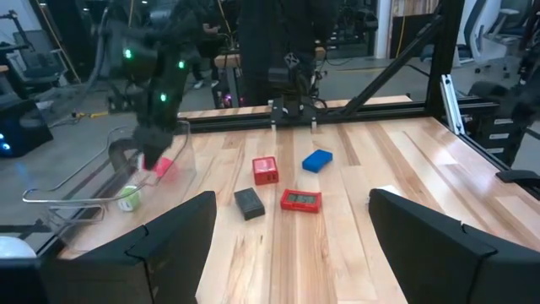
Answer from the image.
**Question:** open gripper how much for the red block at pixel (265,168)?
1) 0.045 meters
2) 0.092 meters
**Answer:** 1) 0.045 meters

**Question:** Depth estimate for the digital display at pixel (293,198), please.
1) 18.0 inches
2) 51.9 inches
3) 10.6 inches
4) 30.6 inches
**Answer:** 1) 18.0 inches

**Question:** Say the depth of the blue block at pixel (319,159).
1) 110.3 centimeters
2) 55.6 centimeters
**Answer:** 2) 55.6 centimeters

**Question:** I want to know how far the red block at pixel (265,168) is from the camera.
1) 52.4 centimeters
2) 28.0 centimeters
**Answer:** 1) 52.4 centimeters

